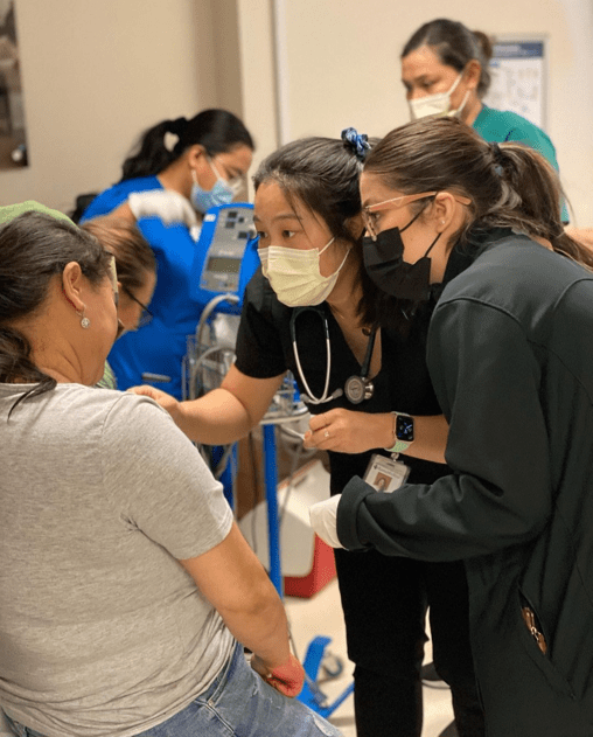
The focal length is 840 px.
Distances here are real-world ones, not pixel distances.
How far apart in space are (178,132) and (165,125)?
0.06 m

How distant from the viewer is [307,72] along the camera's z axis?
143 inches

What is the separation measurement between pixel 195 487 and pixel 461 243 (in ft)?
1.85

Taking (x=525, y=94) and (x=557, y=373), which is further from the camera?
(x=525, y=94)

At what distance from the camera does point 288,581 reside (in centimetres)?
321

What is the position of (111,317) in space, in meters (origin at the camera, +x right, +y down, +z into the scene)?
(-0.26, -0.07, 1.18)

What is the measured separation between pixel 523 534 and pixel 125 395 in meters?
0.55

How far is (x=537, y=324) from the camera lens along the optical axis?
1078mm

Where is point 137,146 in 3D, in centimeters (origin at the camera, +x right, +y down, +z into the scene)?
(-61, -84, 321)

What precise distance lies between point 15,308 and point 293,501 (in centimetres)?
233

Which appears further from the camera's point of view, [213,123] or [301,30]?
[301,30]

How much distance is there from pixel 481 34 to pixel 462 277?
7.33 feet

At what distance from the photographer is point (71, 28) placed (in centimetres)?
342

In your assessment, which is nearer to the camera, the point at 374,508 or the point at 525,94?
the point at 374,508

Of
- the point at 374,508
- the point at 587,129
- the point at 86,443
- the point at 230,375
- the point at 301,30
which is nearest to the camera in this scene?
the point at 86,443

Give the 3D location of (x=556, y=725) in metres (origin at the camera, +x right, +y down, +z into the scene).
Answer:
(0.36, 0.49, 1.16)

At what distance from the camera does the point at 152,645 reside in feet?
3.65

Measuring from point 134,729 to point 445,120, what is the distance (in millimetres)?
1011

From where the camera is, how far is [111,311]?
1.18 m

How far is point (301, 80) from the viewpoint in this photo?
3637mm

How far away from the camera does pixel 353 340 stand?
1.64 metres

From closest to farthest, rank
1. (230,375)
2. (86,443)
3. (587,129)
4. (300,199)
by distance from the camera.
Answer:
(86,443)
(300,199)
(230,375)
(587,129)

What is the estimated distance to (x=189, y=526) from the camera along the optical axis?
1053 mm
